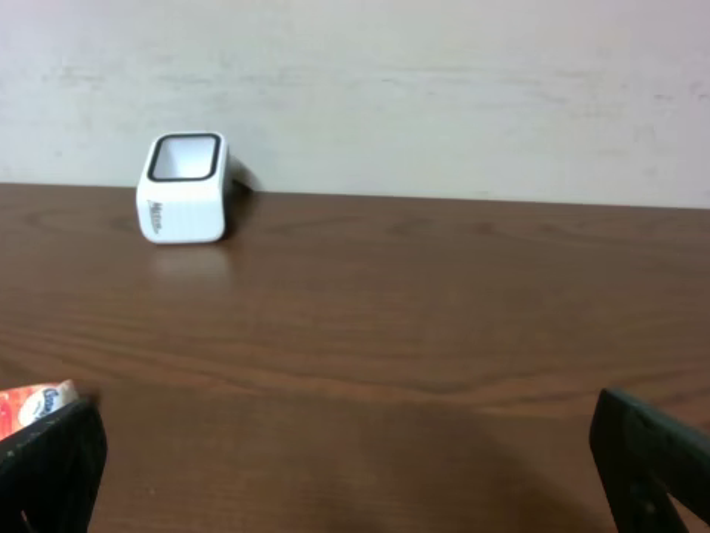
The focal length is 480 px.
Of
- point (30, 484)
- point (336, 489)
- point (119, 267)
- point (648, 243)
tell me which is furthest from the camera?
point (648, 243)

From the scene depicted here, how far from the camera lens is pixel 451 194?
1.950 ft

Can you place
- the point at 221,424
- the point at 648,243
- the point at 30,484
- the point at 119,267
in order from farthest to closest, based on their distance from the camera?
the point at 648,243 > the point at 119,267 > the point at 221,424 > the point at 30,484

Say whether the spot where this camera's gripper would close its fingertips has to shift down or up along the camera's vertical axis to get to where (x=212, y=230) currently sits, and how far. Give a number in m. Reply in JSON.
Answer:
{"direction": "up", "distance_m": 0.072}

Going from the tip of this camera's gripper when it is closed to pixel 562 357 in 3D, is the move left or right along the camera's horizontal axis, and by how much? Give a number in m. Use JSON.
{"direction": "right", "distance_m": 0.154}

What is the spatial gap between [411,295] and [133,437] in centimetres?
24.2

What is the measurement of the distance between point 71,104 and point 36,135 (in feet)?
0.249

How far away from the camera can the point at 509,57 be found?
1.673 ft

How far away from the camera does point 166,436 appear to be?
0.292m

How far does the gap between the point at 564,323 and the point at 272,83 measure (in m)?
0.402

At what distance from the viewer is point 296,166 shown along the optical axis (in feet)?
1.966

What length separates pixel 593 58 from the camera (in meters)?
0.502

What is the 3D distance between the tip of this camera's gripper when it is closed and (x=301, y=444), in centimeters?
20.8

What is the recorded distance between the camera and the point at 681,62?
49.5cm

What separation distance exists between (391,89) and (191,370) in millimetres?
374

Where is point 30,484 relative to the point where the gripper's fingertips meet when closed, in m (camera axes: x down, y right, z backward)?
(-0.001, -0.048, 0.022)

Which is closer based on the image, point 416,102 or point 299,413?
point 299,413

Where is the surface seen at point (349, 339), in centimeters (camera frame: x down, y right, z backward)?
(5.6, -0.4, -37.1)

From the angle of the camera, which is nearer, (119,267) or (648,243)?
(119,267)

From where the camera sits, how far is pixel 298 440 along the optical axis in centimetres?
29.0

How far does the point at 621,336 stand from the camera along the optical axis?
0.373 metres

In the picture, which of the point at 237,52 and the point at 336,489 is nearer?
the point at 336,489

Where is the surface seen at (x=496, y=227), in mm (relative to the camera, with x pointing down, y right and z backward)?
(-43, 155, -533)

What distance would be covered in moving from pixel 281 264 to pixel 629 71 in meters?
0.412

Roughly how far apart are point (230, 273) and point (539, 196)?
1.234ft

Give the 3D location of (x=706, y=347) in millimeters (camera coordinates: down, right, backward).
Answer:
(60, 262, -363)

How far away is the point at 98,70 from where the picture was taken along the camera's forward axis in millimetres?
566
